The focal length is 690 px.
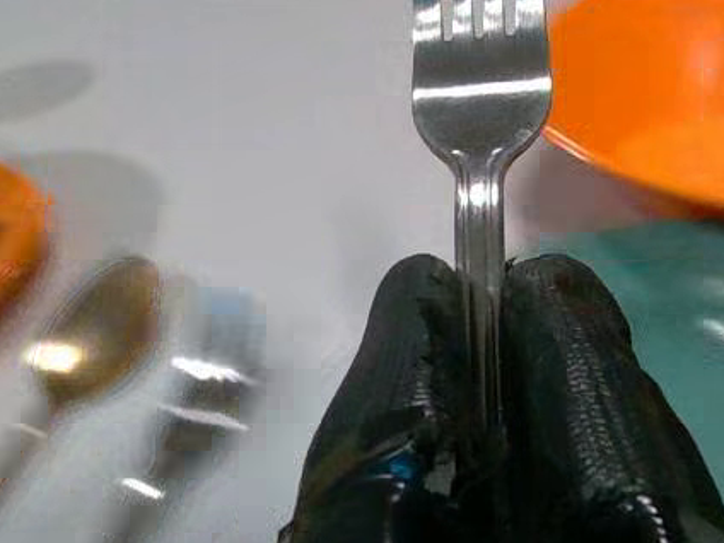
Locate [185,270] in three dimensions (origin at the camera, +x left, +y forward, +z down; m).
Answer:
(0.074, 0.300, -0.001)

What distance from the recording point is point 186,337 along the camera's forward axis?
0.888 ft

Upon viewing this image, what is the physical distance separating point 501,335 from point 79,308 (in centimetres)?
21.1

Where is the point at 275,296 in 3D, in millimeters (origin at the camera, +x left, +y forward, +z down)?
(34, 282, 10)

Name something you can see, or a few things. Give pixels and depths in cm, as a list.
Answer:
- fork (480, 64): 11.9 cm

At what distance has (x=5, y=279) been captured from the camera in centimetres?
29.2

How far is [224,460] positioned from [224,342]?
49mm

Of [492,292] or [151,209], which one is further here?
[151,209]

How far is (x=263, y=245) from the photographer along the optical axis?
0.307 metres

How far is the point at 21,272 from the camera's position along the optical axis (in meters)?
0.304

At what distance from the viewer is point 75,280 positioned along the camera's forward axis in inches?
11.92

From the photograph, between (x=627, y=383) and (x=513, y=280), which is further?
(x=513, y=280)

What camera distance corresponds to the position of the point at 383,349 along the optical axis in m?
0.077

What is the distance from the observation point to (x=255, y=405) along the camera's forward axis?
9.57 inches

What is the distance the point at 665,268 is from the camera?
23.1 centimetres

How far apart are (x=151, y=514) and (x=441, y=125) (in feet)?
0.530

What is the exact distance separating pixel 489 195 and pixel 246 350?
17.1 cm

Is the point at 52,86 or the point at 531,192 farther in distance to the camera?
the point at 52,86
